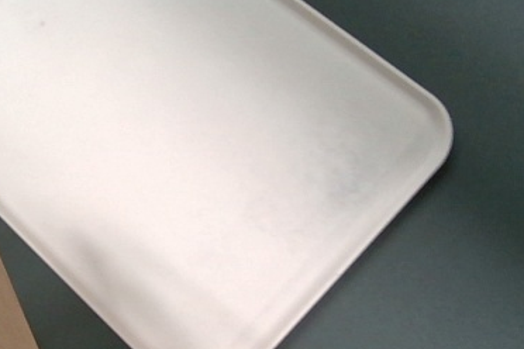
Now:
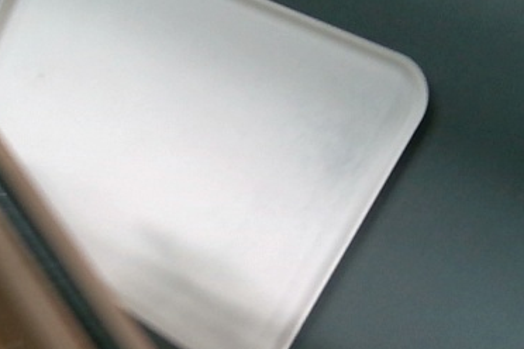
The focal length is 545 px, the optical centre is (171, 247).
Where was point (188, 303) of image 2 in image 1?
[149, 305]
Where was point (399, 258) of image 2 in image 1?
[385, 304]
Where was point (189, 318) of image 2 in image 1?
[146, 322]
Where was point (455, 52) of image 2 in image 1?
[486, 106]
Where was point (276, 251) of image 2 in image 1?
[258, 269]
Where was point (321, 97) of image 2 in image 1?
[341, 119]
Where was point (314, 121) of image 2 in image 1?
[328, 142]
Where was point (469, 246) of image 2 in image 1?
[459, 308]
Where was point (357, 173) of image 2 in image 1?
[360, 206]
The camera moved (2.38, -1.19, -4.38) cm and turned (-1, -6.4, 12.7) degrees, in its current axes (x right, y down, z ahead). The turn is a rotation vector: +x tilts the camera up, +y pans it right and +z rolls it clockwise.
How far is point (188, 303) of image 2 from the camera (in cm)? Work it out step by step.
In image 1: (149, 305)
Lens distortion: small
With the camera's turn undone = (149, 305) rotated by (1, 6.4, -12.7) degrees = (222, 292)
Disparity in x = 222 − 188 = 34 px
Pixels from centre = 222 − 171 = 51 px
Depth = (focal length × move right − pixels from centre × move ahead) / disparity = (545 × 2.38 − 51 × (-4.38)) / 34 = (1297.1 − (-223.38)) / 34 = 1520.48 / 34 = 44.7 cm
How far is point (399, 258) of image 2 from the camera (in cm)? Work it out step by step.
In image 1: (385, 304)
Lens distortion: small
With the camera's turn undone = (385, 304) rotated by (1, 6.4, -12.7) degrees = (465, 239)
Disparity in x = 465 − 399 = 66 px
Pixels from centre = 465 − 171 = 294 px
Depth = (focal length × move right − pixels from centre × move ahead) / disparity = (545 × 2.38 − 294 × (-4.38)) / 66 = (1297.1 − (-1287.72)) / 66 = 2584.82 / 66 = 39.2 cm
